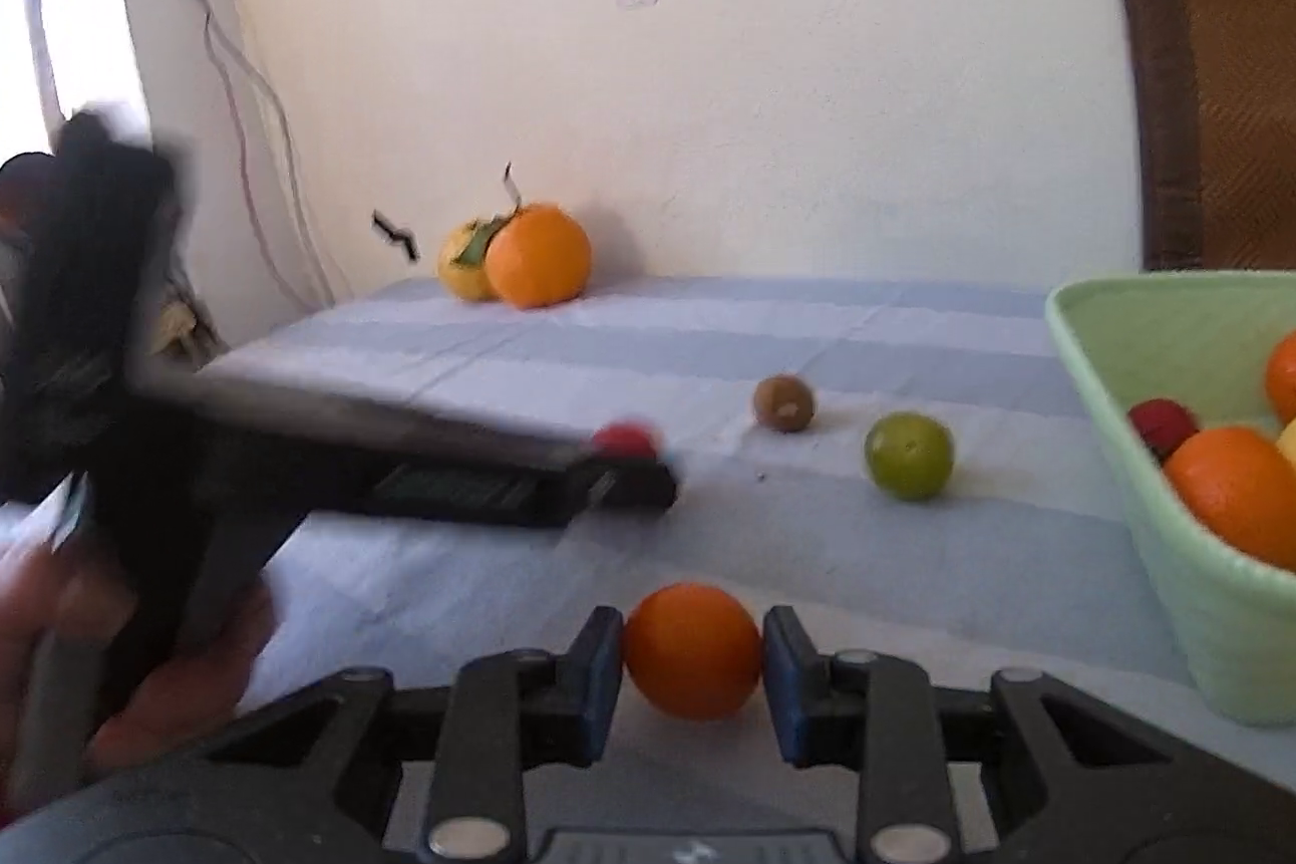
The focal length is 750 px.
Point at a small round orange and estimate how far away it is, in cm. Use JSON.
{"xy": [692, 649], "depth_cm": 12.9}
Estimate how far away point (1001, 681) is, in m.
0.09
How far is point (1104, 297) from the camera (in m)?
0.23
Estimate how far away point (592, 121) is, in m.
0.54
